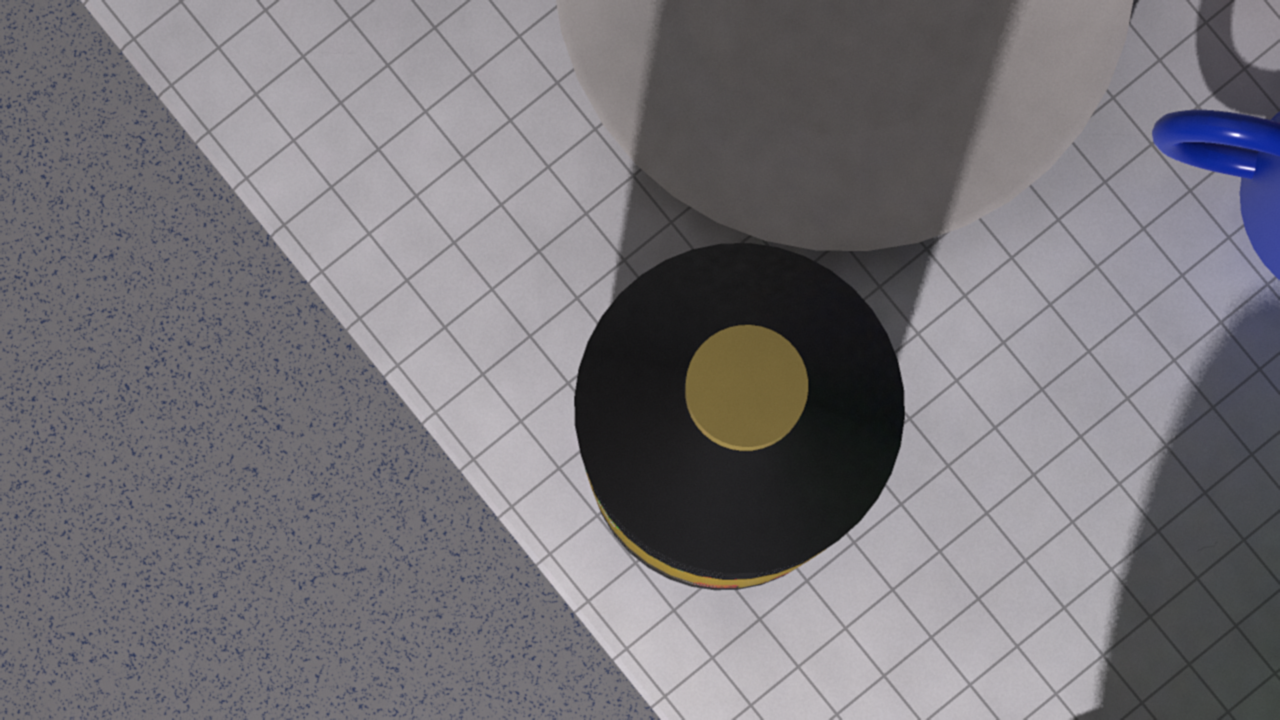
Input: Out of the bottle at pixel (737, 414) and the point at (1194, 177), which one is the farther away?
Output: The point at (1194, 177).
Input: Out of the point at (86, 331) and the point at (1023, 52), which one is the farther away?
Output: The point at (86, 331).
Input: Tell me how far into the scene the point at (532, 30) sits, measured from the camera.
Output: Approximately 1.26 m.
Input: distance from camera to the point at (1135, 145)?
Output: Approximately 1.26 m.
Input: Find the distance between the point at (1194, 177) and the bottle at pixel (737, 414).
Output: Approximately 0.36 m.
